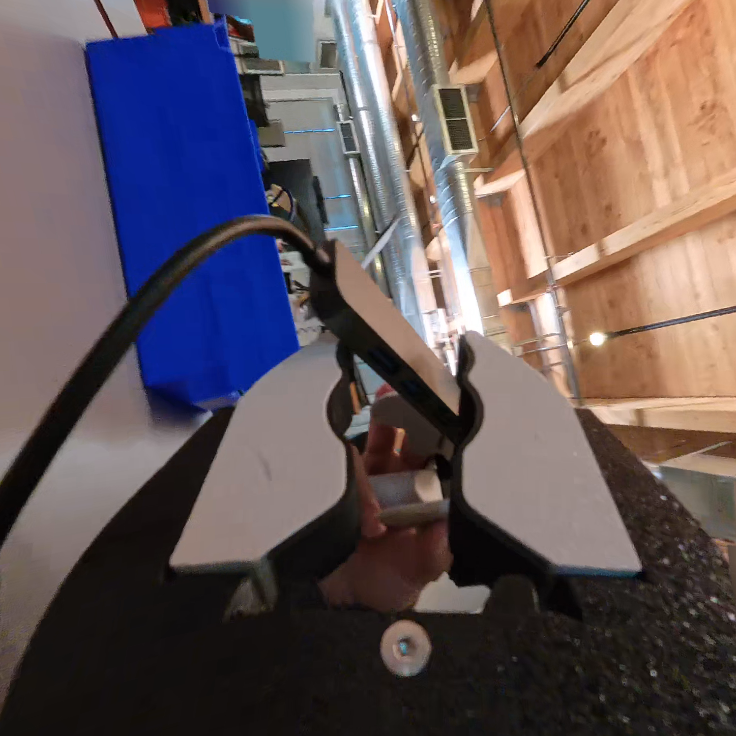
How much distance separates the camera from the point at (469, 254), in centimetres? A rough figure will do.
388 cm
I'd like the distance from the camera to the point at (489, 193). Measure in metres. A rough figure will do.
4.47 m
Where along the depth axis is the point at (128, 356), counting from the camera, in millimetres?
274 mm
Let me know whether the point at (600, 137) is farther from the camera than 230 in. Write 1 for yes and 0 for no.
0
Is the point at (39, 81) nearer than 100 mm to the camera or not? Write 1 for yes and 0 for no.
0
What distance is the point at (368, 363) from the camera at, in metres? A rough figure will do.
0.12 m
